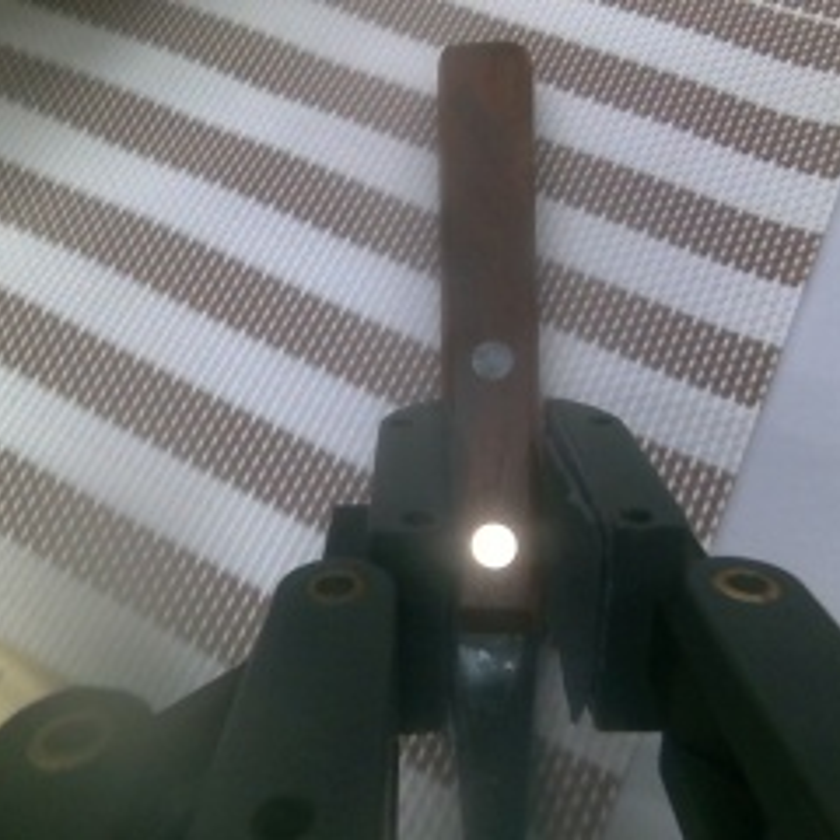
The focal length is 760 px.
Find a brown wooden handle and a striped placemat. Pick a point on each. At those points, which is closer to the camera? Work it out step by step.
Brown wooden handle: at (484, 117), depth ≈ 10.6 cm
Striped placemat: at (64, 222), depth ≈ 13.3 cm
Compare the depths: 10.6 < 13.3
Answer: brown wooden handle
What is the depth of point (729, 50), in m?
0.138
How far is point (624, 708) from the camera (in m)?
0.073
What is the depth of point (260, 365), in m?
0.122
